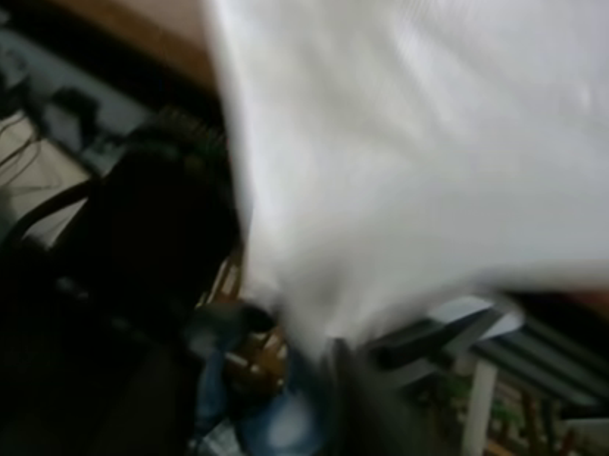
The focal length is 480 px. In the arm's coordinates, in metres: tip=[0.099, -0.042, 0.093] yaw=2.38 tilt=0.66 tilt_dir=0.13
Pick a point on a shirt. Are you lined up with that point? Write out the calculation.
Shirt: pixel (446, 102)
Where the gripper would land, going straight down: (390, 73)
Offset right in the image ≈ 0.018 m
Offset up in the image ≈ -0.005 m
Image right, in the arm's axes = (cos(yaw), sin(yaw)) = (cos(2.38), sin(2.38)) = (-0.724, 0.690)
Image up, in the arm's axes = (-sin(yaw), cos(yaw)) = (-0.690, -0.724)
Move = offset right × image right + offset up × image up = 0.018 × (-0.724, 0.690) + (-0.005) × (-0.690, -0.724) = (-0.010, 0.016) m
Target = tip + move = (0.099, -0.042) + (-0.010, 0.016) = (0.089, -0.026) m
Distance to move = √((-0.010)² + 0.016²) = 0.019 m
Lined up (within 0.02 m)? 0.019 < 0.02, so yes
